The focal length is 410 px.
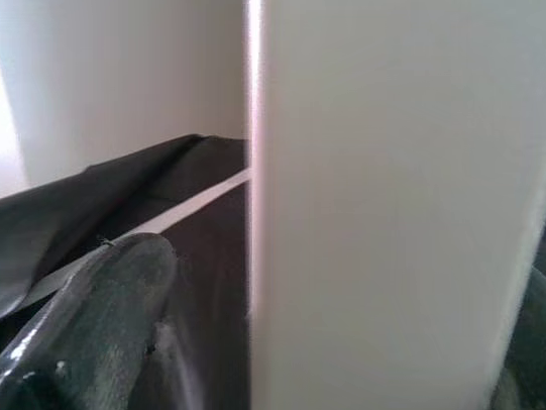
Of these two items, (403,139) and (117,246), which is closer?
(403,139)

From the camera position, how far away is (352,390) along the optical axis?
6.3cm

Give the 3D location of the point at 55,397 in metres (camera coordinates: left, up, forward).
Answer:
(0.030, -0.026, 0.055)

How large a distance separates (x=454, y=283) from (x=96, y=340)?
53 millimetres

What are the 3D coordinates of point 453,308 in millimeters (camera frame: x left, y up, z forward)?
(-25, -14, 57)

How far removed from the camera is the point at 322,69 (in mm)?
53

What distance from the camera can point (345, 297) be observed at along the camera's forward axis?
0.06 meters

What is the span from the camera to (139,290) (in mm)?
75

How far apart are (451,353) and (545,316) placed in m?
0.02

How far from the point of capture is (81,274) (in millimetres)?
70

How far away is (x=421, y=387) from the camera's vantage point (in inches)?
2.39

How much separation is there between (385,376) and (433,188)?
1.12 inches

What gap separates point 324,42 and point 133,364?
6.2 centimetres

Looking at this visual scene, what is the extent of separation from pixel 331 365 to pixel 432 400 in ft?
0.05

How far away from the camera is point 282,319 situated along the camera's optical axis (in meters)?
0.06

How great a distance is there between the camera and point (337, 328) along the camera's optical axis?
0.199 ft

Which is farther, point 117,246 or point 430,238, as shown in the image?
point 117,246

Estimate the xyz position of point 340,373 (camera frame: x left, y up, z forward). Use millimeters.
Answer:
(-10, -26, 62)

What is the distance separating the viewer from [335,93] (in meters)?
0.05
